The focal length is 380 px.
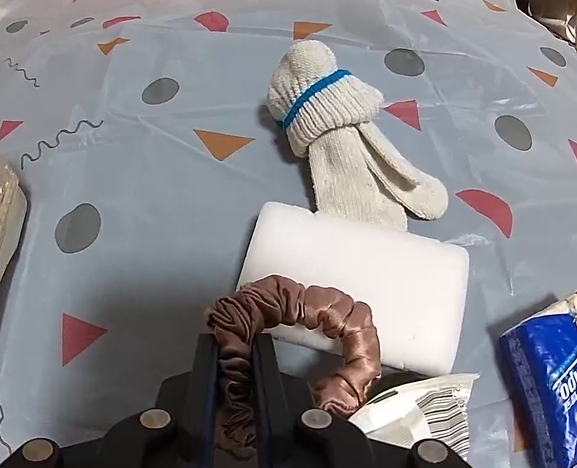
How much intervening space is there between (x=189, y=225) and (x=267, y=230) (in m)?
0.050

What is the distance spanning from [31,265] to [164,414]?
0.158 metres

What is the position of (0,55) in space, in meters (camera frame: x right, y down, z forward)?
(-0.315, -0.208, 0.301)

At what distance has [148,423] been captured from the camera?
0.231ft

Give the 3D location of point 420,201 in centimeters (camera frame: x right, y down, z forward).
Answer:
(6.9, -1.7, 18.9)

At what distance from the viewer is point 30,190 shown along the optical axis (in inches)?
8.02

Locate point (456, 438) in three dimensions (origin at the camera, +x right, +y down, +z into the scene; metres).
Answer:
(0.064, 0.072, 0.114)

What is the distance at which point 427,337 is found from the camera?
0.473 feet

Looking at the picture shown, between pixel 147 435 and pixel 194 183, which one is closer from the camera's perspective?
pixel 147 435

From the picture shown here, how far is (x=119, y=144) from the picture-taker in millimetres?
219

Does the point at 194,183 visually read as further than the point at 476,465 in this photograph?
Yes

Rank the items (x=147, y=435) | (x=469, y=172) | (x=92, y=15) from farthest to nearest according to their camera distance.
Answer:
1. (x=92, y=15)
2. (x=469, y=172)
3. (x=147, y=435)

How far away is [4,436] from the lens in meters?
0.128

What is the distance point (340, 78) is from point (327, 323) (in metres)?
0.120

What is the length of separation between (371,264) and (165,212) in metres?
0.110

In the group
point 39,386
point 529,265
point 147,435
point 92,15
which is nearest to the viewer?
point 147,435

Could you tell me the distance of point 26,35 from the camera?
1.056ft

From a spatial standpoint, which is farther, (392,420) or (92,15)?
(92,15)

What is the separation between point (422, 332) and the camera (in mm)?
145

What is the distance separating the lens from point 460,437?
114 millimetres

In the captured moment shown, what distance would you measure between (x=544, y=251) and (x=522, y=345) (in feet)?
0.240

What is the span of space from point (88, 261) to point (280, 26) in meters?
0.231

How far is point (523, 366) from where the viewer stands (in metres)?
0.138
